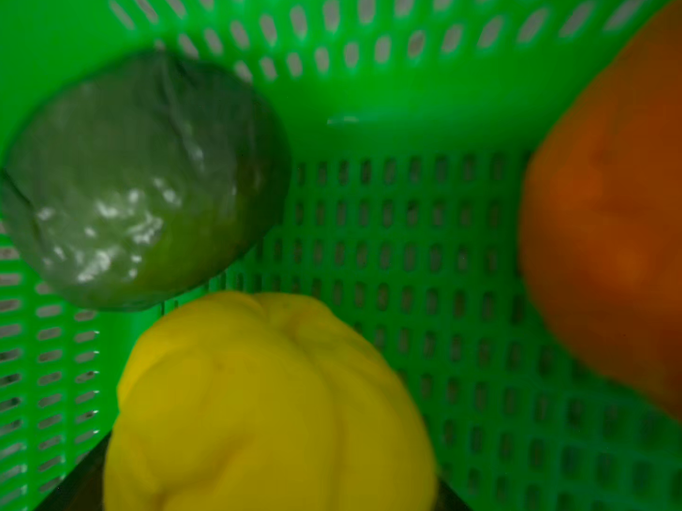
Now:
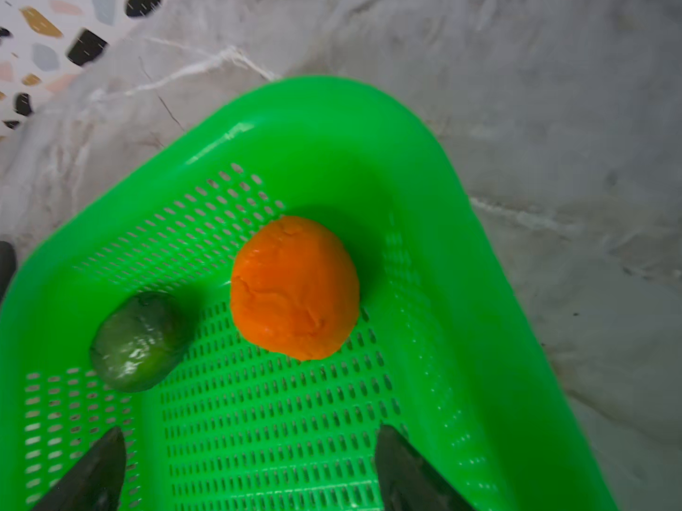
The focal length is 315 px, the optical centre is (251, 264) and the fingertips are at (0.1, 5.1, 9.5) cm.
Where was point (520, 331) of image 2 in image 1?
out of view
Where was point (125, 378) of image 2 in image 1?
[100, 284]
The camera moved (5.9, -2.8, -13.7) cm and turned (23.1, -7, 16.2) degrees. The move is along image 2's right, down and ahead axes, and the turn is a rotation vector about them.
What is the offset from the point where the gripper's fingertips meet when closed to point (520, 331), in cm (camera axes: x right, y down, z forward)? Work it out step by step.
Same point in image 1: out of view, so can't triangulate
Estimated depth ~ 7.7 cm
Right of the camera = (x - centre x) * depth / focal length = (520 - 251) * 7.7 / 315 = 6.6 cm
Down from the camera = (y - centre y) * depth / focal length = (331 - 264) * 7.7 / 315 = 1.6 cm
Offset = (right, down, depth) - fingertips = (6.6, 1.6, 7.7) - (0.1, 5.1, 9.5) = (6.5, -3.5, -1.8) cm
Between the fingers? no
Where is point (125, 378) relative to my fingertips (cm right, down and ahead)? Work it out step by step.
Same point in image 1: (100, 284)
Lens distortion: small, but non-square pixels can throw off triangulation
Estimated depth ~ 20.3 cm
Right of the camera ~ -8.1 cm
Down from the camera ~ 6.9 cm
Offset = (right, down, depth) - fingertips = (-8.1, 6.9, 20.3) - (0.1, 5.1, 9.5) = (-8.2, 1.8, 10.8) cm
Between the fingers? no
